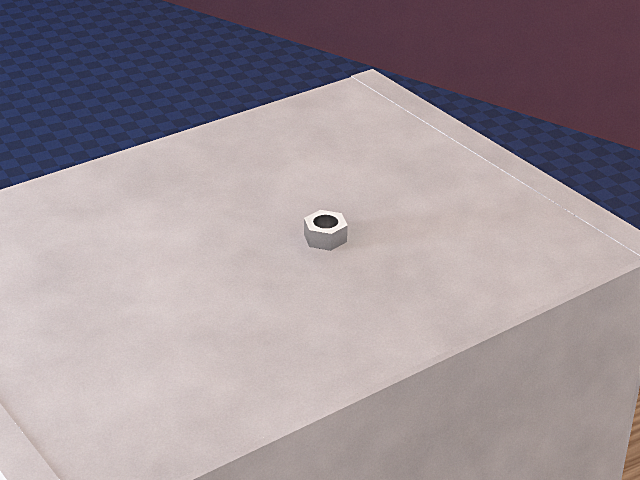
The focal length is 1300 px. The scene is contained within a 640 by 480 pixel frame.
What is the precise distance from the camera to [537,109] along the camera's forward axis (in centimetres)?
340.5

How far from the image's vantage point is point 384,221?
65.8 cm

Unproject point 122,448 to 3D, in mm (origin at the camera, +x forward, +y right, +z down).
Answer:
(518, -79, 83)

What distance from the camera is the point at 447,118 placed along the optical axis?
0.748 meters

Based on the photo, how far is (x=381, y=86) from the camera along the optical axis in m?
0.780

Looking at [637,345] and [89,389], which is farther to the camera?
[637,345]

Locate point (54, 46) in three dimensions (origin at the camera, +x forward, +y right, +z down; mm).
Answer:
(3734, -763, -556)

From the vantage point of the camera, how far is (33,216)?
65.7cm

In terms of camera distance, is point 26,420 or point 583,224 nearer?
point 26,420

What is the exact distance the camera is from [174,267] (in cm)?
62.2

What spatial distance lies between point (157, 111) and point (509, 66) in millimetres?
930

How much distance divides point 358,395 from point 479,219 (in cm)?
15.2

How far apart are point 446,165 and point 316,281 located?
0.130m

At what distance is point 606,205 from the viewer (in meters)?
3.065

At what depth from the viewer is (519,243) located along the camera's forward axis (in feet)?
2.110

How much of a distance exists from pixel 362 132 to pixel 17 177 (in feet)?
8.254

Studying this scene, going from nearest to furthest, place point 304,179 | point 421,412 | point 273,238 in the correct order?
point 421,412
point 273,238
point 304,179
